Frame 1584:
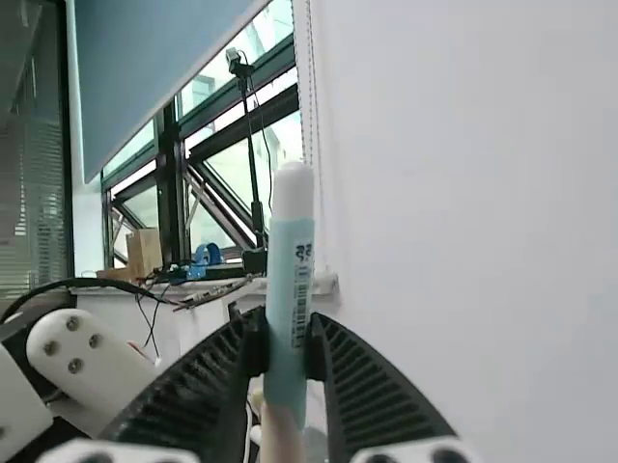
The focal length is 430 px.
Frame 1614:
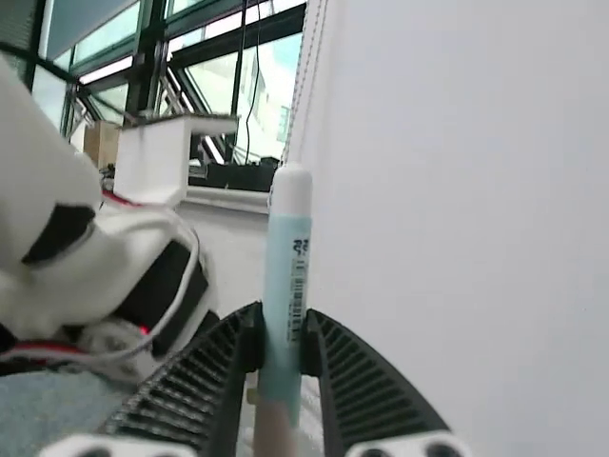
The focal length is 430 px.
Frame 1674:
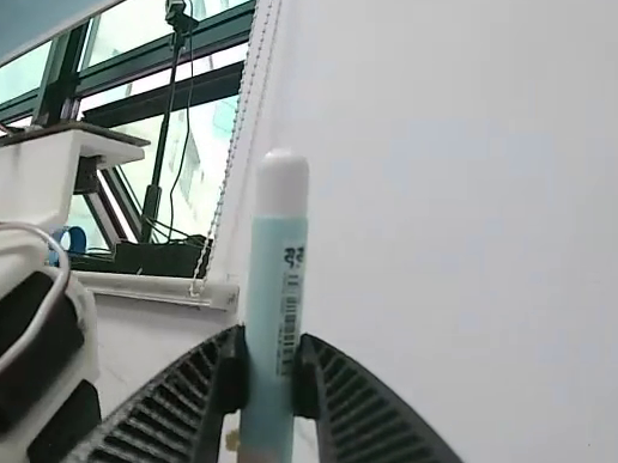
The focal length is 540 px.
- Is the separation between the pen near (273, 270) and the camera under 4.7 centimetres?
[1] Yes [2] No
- 2
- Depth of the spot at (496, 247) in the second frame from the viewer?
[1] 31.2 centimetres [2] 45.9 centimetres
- 2
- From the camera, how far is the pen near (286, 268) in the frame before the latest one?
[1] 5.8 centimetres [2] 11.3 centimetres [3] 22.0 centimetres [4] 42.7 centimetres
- 2
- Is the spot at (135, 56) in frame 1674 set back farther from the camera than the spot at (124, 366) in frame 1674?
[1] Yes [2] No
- 1
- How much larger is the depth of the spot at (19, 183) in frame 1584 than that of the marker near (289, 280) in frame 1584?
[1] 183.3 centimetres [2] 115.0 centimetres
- 1
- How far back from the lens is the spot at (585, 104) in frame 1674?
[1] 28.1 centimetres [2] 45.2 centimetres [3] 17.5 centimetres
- 2
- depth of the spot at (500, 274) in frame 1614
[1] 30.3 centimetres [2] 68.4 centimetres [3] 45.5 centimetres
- 3
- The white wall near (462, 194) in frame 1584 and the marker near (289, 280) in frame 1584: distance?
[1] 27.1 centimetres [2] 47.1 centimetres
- 2
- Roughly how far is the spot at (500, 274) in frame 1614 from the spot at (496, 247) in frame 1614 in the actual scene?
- 2.9 centimetres
